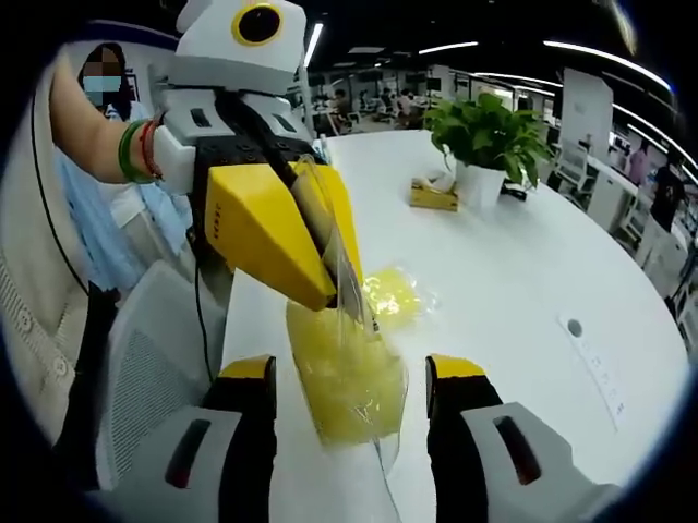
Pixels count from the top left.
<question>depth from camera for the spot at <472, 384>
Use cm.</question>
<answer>7 centimeters</answer>
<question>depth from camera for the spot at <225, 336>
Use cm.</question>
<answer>34 centimeters</answer>
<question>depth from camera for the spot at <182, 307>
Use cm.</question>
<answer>29 centimeters</answer>
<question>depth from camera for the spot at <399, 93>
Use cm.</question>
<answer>436 centimeters</answer>
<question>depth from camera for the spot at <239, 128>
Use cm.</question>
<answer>8 centimeters</answer>
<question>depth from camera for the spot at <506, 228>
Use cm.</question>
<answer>50 centimeters</answer>
